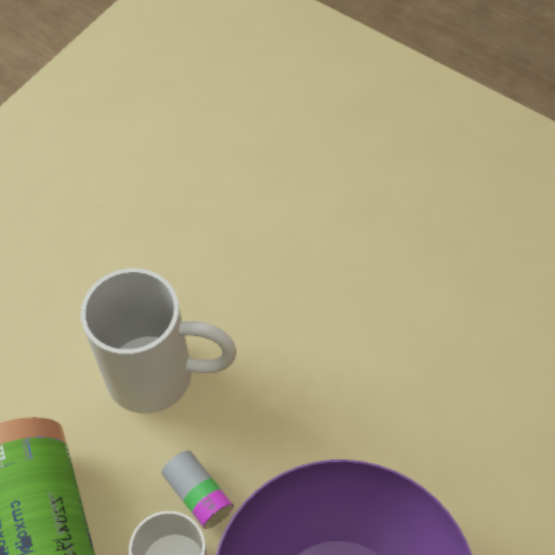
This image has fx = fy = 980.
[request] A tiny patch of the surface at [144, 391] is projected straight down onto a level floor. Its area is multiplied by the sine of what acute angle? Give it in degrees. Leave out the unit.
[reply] 0
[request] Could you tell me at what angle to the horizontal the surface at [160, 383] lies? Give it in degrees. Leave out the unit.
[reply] 90
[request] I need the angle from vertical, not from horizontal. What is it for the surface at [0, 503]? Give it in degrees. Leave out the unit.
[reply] 69
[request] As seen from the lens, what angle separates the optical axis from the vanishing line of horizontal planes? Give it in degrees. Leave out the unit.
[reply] 58
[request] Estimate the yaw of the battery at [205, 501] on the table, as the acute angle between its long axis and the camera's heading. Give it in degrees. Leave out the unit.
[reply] 37
